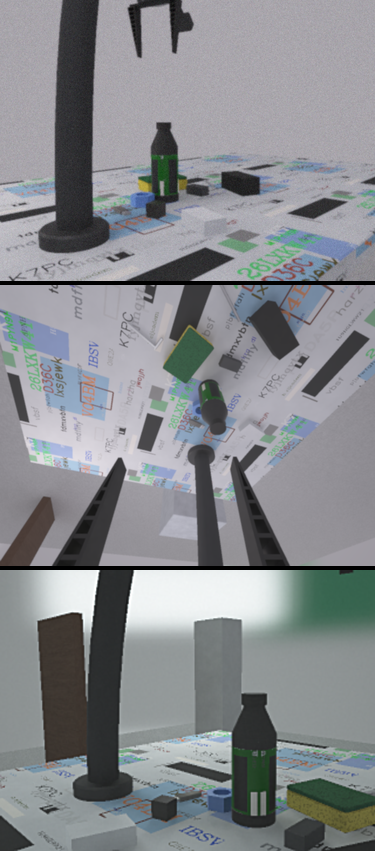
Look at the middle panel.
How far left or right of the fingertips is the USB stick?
Should be 3.3 cm to the right.
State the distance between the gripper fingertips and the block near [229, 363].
It's 30.5 cm.
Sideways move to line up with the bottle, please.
It comes to 5.6 cm to the right.
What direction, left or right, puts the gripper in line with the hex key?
I'd say left.
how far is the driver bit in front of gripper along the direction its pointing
The driver bit is 30.4 cm ahead.
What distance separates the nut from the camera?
46.5 cm or so.
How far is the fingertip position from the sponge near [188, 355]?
The gap is 27.6 cm.
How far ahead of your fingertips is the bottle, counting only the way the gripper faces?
19.0 cm forward.
